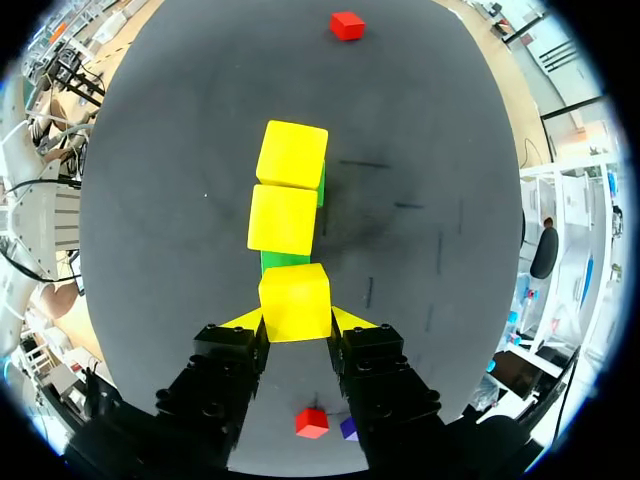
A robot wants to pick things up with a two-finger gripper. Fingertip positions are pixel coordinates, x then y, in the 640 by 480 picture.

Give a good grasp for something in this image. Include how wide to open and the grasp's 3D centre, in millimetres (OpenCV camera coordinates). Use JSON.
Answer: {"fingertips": [[244, 188], [330, 199]], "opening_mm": 53, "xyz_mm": [-11, -23, 124]}

